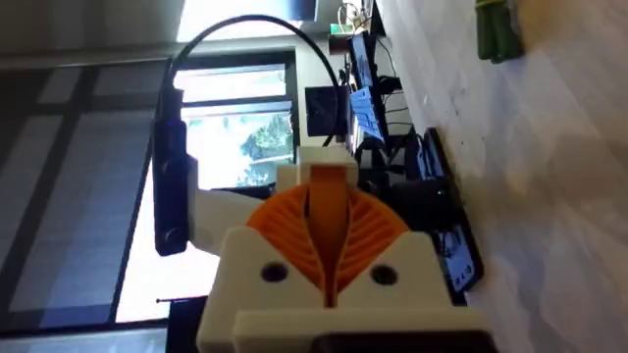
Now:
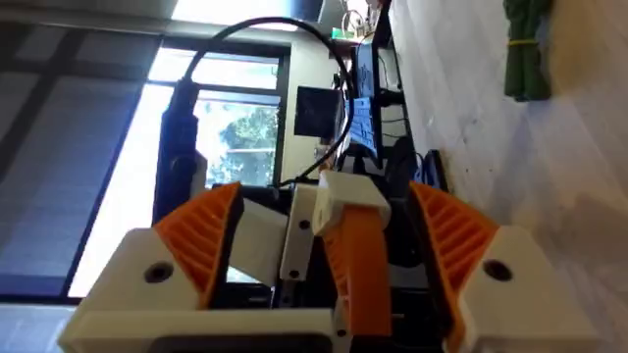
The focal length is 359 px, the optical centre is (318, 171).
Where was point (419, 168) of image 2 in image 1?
[420, 148]
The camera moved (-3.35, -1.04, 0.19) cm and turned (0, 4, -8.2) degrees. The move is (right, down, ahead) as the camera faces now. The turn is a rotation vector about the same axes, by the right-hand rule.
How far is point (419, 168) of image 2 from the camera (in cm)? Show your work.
Match in image 1: (420, 148)
Lens distortion: small
With the camera's turn undone = (420, 148) rotated by (0, -4, 8.2) degrees = (396, 161)
Disparity in x = 396 - 419 = -23 px
Pixels from centre = 396 - 318 = 78 px
Depth = (focal length · move right - pixels from centre · move ahead) / disparity = (359 · (-3.35) - 78 · 0.19) / (-23) = (-1202.65 - 14.82) / (-23) = -1217.47 / (-23) = 52.9 cm
